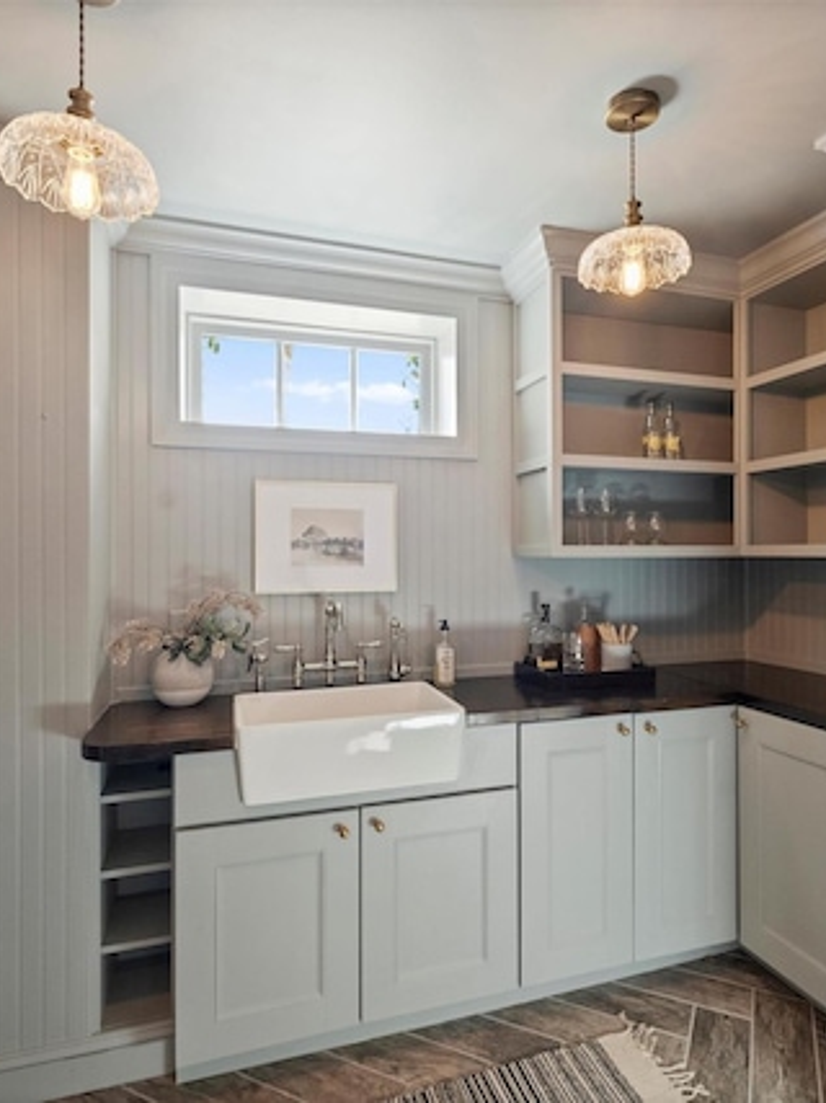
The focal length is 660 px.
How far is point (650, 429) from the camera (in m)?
2.48
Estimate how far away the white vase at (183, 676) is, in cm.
194.6
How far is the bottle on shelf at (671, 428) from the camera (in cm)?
246.9
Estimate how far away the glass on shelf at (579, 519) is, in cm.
243.9
